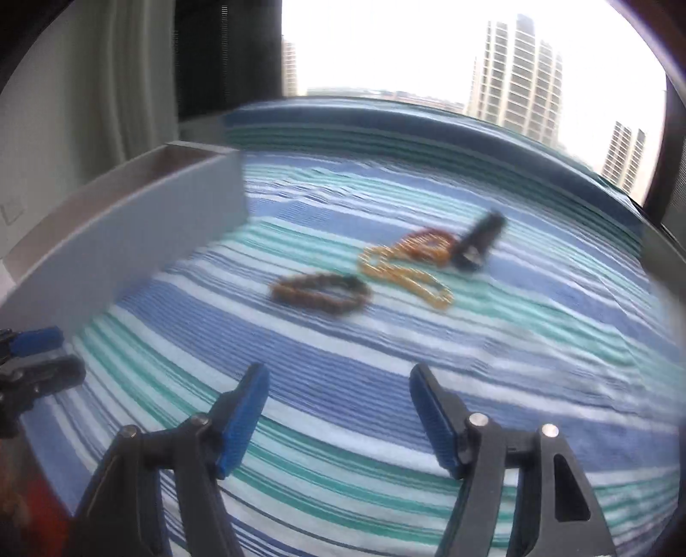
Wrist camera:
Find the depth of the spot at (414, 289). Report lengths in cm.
25.0 centimeters.
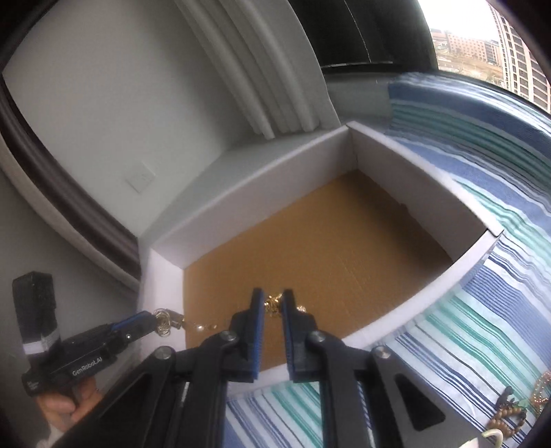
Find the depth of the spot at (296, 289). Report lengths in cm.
26.8 centimeters.
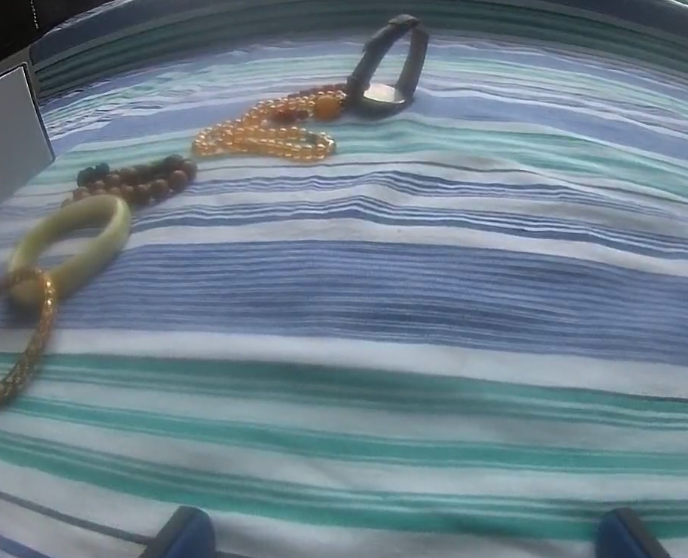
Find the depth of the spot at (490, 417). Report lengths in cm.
12.4 centimeters.
